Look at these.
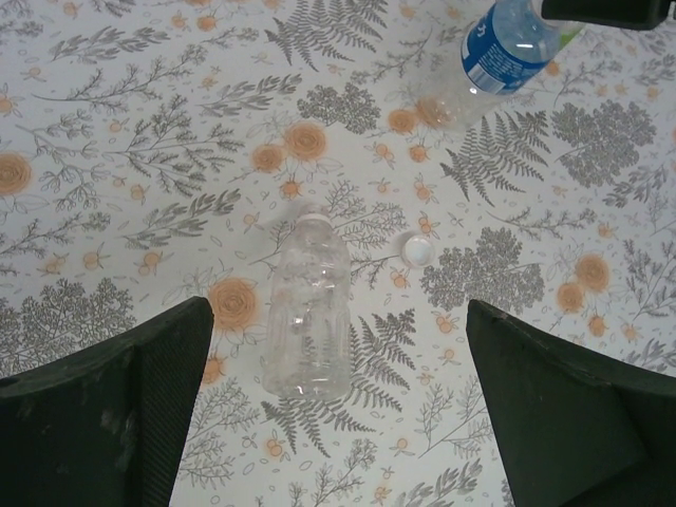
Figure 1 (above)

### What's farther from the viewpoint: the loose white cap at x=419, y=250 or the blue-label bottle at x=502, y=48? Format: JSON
{"value": "loose white cap"}

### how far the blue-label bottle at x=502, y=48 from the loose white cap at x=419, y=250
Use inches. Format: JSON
{"value_in": 7.1}

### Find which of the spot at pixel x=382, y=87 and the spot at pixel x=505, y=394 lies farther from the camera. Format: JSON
{"value": "spot at pixel x=382, y=87"}

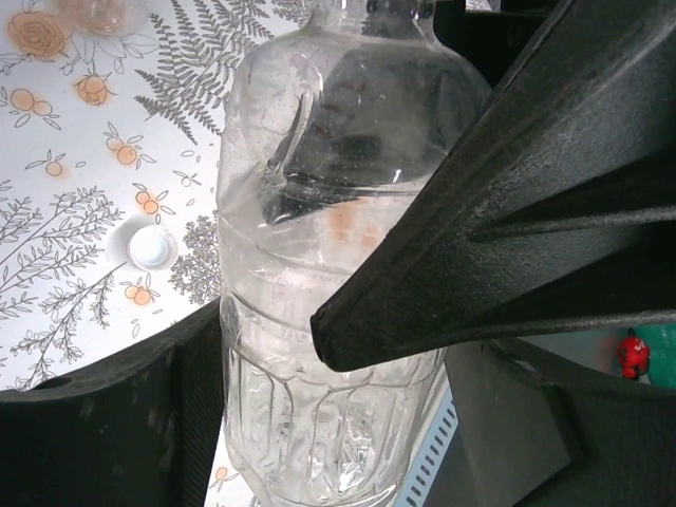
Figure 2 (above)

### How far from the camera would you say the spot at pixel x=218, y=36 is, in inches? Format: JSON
{"value_in": 12.6}

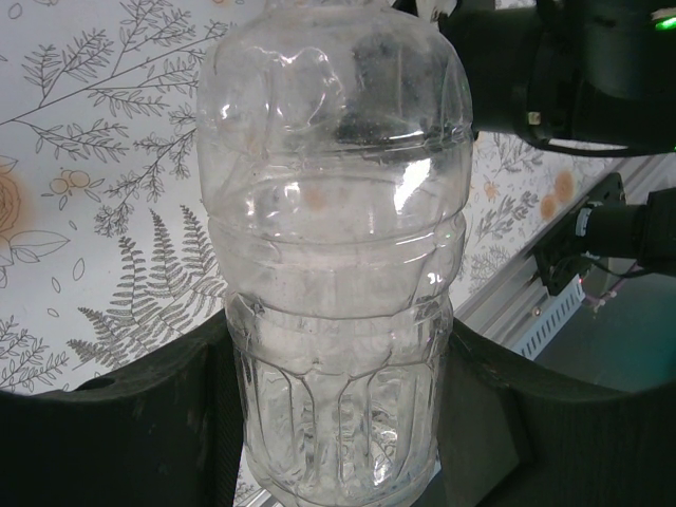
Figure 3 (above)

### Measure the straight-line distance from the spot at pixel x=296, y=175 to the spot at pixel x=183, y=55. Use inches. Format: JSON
{"value_in": 8.4}

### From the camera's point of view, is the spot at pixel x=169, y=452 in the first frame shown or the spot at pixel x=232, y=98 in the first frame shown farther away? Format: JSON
{"value": "spot at pixel x=232, y=98 in the first frame shown"}

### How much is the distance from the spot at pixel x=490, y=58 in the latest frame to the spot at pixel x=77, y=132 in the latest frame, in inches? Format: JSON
{"value_in": 8.5}

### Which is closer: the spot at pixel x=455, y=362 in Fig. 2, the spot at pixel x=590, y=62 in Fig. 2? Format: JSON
{"value": "spot at pixel x=590, y=62 in Fig. 2"}

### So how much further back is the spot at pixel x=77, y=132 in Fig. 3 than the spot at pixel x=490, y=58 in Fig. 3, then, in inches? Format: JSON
{"value_in": 1.7}

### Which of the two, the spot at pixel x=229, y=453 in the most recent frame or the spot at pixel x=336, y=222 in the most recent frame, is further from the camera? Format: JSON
{"value": "spot at pixel x=229, y=453 in the most recent frame"}

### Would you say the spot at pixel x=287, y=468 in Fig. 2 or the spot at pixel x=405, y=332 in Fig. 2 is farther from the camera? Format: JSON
{"value": "spot at pixel x=287, y=468 in Fig. 2"}

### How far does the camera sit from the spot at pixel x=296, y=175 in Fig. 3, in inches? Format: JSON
{"value_in": 3.4}

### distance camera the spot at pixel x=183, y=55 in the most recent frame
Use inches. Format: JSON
{"value_in": 9.8}

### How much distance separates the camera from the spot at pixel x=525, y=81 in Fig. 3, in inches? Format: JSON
{"value_in": 6.9}

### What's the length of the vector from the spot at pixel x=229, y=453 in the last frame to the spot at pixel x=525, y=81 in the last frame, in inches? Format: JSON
{"value_in": 7.1}

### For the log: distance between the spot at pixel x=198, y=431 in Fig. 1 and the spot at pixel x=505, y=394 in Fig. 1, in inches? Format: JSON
{"value_in": 11.1}

